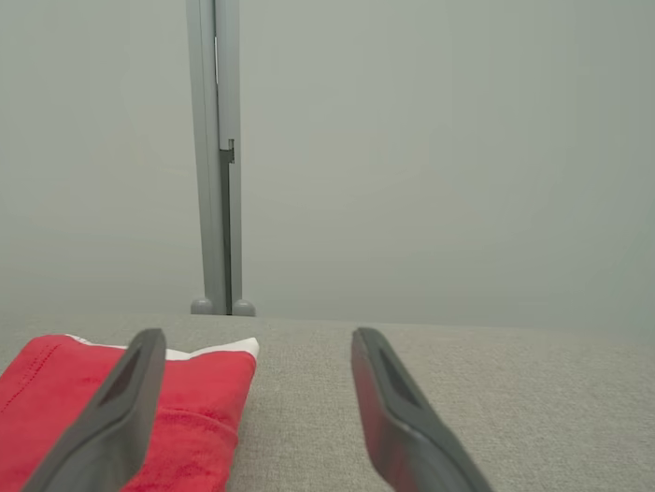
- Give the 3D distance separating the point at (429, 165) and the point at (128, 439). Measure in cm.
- 68.0 centimetres
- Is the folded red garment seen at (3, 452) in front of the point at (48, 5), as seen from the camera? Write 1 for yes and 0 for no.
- 1
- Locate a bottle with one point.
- I can't find the bottle in this picture.
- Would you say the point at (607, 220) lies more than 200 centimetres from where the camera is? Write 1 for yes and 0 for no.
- 0
